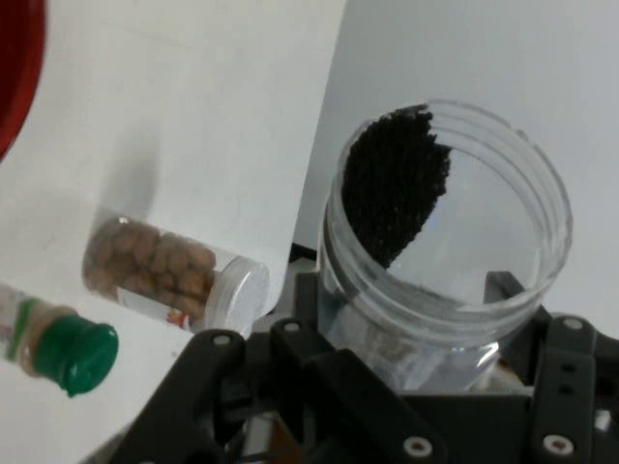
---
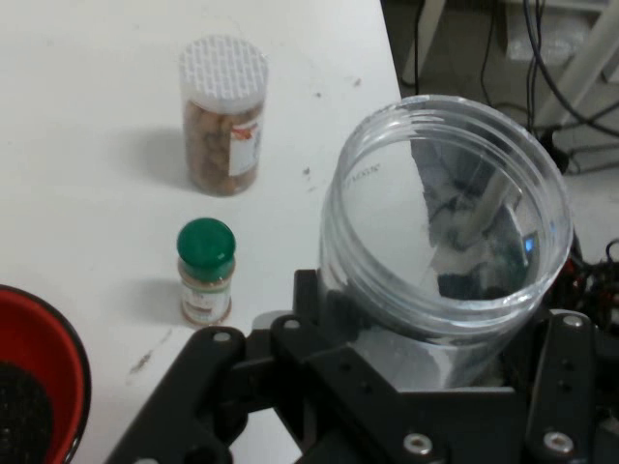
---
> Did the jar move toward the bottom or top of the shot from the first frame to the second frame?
top
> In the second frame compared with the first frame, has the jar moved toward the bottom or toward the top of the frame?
toward the top
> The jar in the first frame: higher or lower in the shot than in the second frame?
lower
